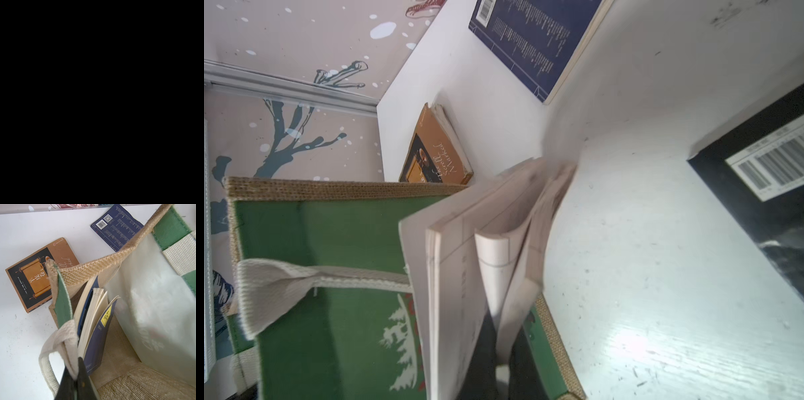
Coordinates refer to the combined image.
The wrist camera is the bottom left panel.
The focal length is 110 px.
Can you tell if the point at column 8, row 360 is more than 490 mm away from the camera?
no

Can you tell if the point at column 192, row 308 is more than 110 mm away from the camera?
yes

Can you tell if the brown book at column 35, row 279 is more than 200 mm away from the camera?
yes

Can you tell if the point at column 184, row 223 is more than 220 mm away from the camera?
no

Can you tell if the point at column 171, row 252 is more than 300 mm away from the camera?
no

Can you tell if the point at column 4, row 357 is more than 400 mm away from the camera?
no

